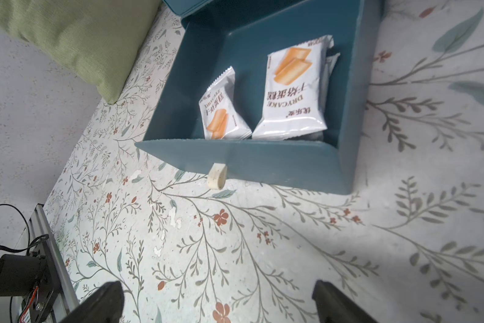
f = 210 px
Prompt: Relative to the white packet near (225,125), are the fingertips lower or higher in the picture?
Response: Lower.

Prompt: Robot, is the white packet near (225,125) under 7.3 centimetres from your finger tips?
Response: No.

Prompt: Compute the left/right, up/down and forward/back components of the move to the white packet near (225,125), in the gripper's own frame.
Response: Right 0.6 centimetres, then up 3.9 centimetres, then forward 14.5 centimetres.

